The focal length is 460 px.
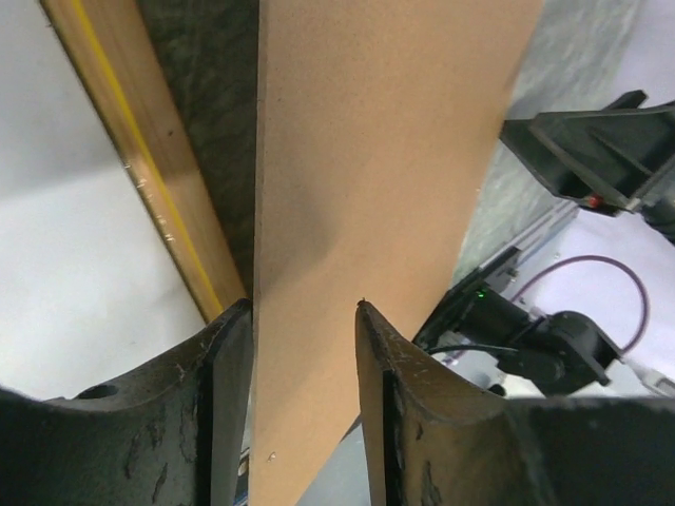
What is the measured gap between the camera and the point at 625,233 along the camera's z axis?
65.8cm

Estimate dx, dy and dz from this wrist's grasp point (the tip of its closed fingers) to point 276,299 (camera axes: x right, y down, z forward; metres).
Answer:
(-0.015, 0.001, 0.040)

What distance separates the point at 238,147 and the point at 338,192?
50 mm

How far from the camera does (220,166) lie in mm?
204

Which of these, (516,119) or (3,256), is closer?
(3,256)

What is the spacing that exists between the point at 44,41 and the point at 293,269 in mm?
115

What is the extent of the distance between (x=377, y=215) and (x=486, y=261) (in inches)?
12.62

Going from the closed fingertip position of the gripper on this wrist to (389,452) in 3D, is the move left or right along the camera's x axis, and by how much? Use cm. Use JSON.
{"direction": "right", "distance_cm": 1.9}

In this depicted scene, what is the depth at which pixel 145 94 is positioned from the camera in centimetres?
15.7

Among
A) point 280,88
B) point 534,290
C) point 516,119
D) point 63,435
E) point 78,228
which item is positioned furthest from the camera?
point 534,290

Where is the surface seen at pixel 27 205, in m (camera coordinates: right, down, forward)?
(-0.108, -0.017, 0.154)

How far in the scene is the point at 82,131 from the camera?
0.155 meters

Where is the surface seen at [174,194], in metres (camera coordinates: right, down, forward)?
(-0.067, -0.024, 0.185)

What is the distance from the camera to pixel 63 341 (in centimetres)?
19.2

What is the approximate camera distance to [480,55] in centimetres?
28.2

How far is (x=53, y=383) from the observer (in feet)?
0.651

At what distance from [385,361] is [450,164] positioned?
0.255 meters

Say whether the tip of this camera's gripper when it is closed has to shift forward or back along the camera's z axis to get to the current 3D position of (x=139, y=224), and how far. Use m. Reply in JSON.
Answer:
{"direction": "forward", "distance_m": 0.040}

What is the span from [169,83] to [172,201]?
0.046 m

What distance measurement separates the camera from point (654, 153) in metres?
0.296

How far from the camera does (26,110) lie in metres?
0.140

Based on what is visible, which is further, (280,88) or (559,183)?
(559,183)

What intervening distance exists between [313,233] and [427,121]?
10.6 cm

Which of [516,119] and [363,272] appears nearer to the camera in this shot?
[363,272]

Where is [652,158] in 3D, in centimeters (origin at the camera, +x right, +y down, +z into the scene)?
(20.3, -6.1, 29.7)

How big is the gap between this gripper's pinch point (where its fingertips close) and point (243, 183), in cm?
9.4

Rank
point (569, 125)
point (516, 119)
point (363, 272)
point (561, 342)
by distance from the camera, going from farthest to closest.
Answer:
point (561, 342) → point (516, 119) → point (569, 125) → point (363, 272)
